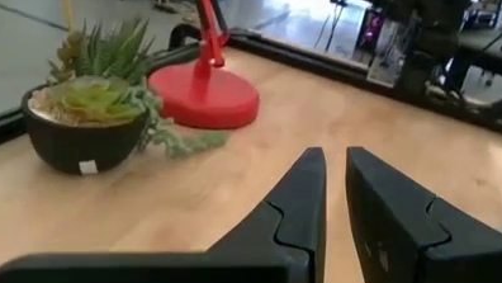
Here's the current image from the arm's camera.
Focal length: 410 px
The left/right gap between the gripper fingers and the small potted plant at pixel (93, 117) measures 0.174 m to the left.
